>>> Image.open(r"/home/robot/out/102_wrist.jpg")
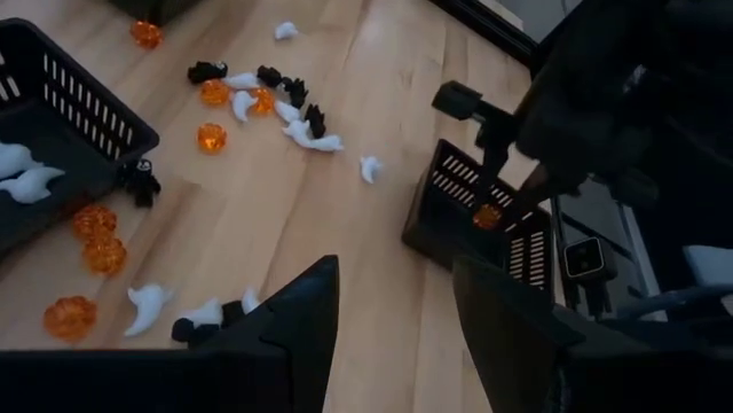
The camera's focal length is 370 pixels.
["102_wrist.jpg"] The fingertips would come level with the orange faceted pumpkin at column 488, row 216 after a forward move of 23.4cm.
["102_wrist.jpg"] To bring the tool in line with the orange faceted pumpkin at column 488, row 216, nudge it right.
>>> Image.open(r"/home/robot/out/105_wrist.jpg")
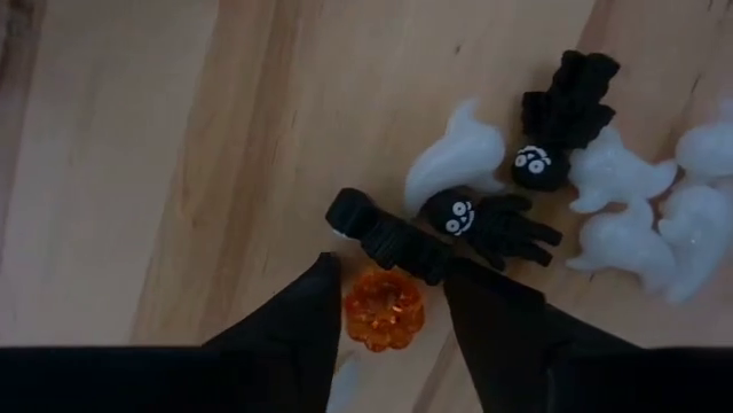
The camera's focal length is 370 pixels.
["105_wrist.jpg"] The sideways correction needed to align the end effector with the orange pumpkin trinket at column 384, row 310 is 0.6cm left.
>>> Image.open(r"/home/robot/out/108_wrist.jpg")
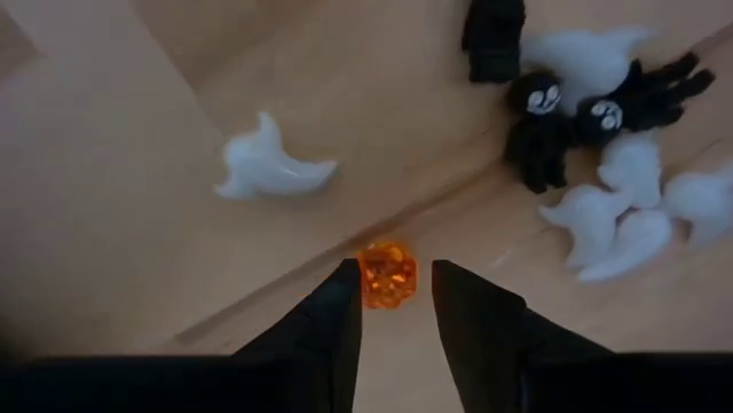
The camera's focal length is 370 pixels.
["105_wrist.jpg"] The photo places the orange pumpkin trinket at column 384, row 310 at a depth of 9.7cm.
